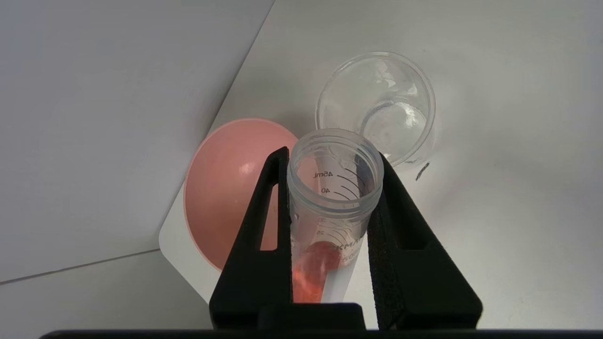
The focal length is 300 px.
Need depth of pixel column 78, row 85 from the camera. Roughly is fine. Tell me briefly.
Maybe 25 centimeters.
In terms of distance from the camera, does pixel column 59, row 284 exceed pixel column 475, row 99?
Yep
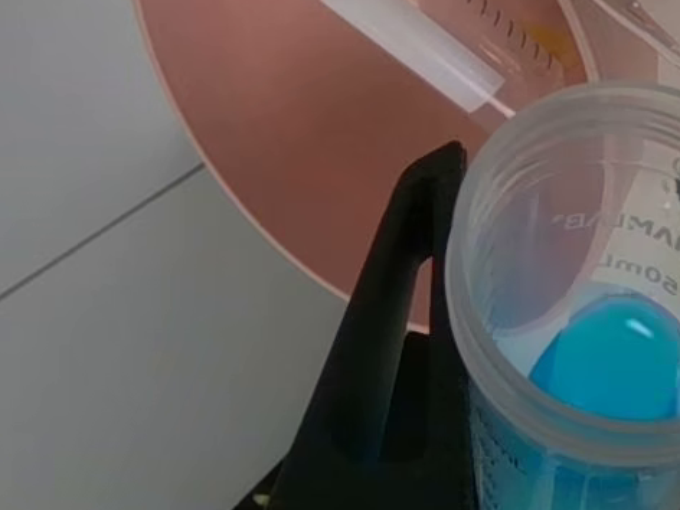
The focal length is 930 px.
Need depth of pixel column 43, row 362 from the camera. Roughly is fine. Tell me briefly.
Maybe 45 centimeters.
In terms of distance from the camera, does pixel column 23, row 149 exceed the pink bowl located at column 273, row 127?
Yep
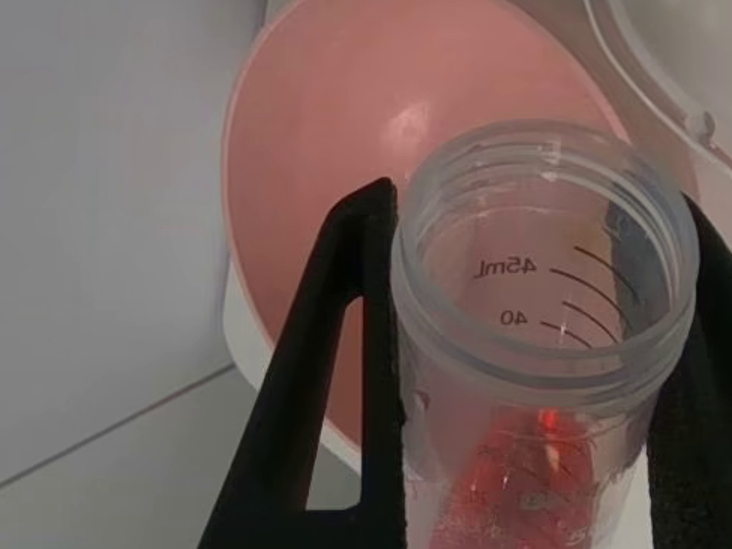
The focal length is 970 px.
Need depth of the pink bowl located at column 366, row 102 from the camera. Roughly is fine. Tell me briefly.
Maybe 29 centimeters.
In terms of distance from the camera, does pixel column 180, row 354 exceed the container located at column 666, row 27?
Yep
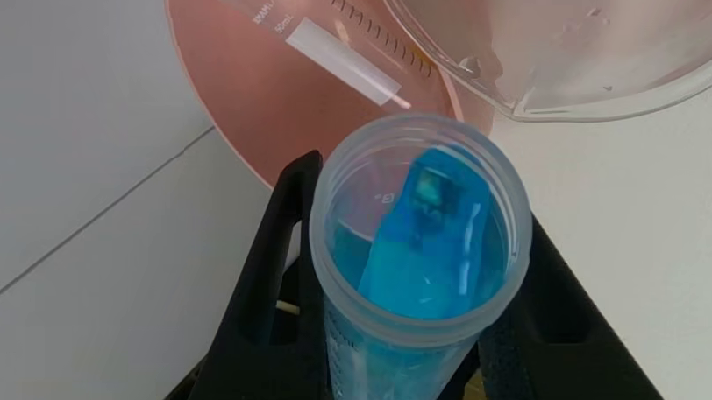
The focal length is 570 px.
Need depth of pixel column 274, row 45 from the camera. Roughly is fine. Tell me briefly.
Maybe 28 centimeters.
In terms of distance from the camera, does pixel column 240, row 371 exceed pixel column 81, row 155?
Nope
